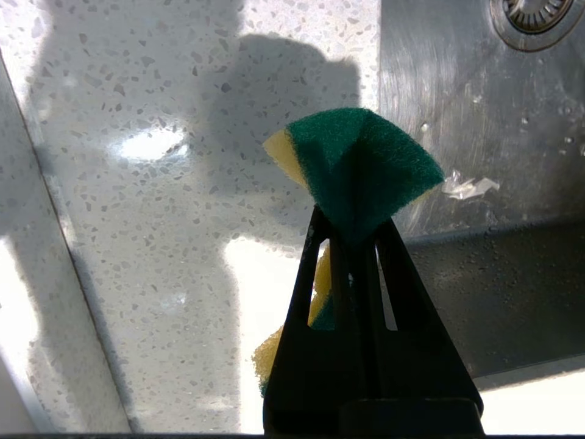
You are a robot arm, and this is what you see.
Depth reading at the point at x=319, y=89? Give it in inches. Roughly is fine.
Answer: 7 in
How far from the camera would you say the point at x=369, y=64 is? Give it in inches. Roughly is fine.
Answer: 7 in
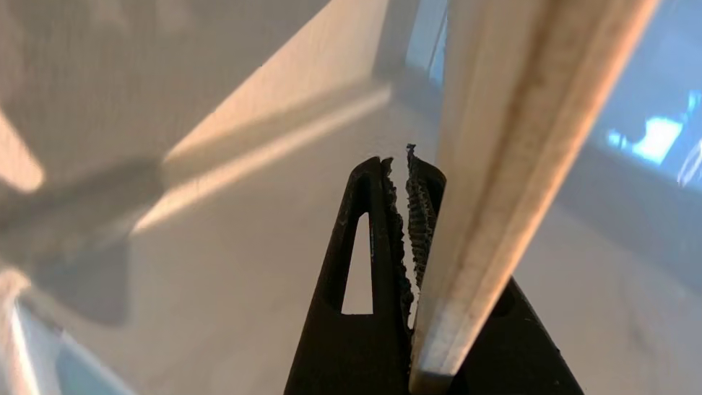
Depth reading at the point at x=27, y=284? Give it in inches. Roughly is fine.
Answer: 11 in
How far from the camera would you say the point at x=89, y=40 is? Give it in inches. Roughly is fine.
Answer: 11 in
